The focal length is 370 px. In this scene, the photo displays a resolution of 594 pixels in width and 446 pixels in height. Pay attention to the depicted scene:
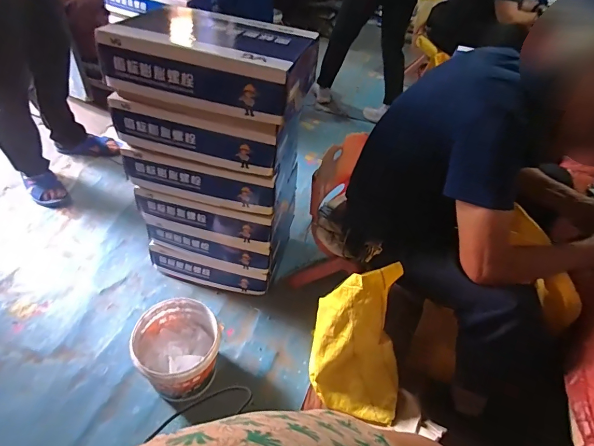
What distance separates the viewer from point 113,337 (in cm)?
109.8

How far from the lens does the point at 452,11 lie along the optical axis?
2.227 meters

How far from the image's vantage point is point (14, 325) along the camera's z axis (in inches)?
42.66

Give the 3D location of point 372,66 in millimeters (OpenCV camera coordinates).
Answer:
(528, -1086, 2583)

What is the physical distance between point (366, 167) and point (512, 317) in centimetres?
45.0

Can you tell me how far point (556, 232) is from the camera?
36.30 inches

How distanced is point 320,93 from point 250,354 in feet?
5.391

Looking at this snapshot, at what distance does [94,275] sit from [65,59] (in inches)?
34.65

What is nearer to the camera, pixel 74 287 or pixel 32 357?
pixel 32 357

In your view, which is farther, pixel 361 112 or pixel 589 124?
pixel 361 112

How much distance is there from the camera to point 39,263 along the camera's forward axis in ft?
4.114

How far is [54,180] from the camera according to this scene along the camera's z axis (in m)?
1.478

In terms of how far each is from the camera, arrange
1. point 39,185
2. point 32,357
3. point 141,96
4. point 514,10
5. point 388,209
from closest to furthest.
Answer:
1. point 141,96
2. point 388,209
3. point 32,357
4. point 39,185
5. point 514,10

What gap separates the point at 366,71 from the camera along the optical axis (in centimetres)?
259.4

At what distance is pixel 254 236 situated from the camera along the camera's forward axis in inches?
40.62

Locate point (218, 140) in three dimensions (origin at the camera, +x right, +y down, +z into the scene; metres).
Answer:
(-0.179, -0.188, 0.846)

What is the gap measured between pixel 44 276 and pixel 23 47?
2.452ft

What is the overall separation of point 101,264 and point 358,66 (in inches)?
82.68

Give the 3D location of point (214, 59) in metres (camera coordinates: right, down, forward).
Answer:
(-0.157, -0.309, 0.704)

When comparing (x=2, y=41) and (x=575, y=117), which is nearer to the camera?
(x=575, y=117)

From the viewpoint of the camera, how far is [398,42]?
191.4cm

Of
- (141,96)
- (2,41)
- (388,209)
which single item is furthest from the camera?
(2,41)

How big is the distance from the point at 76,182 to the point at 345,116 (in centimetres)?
148.4
